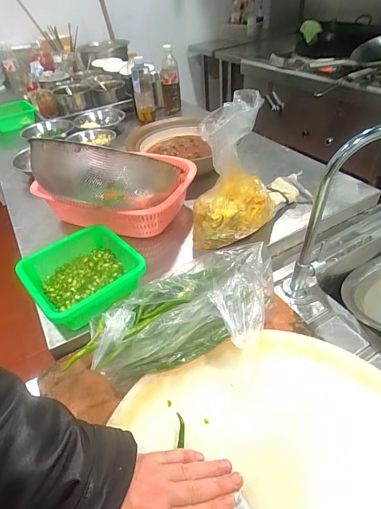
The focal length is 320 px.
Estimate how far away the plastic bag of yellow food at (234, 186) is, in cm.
60.9
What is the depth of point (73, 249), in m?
0.535
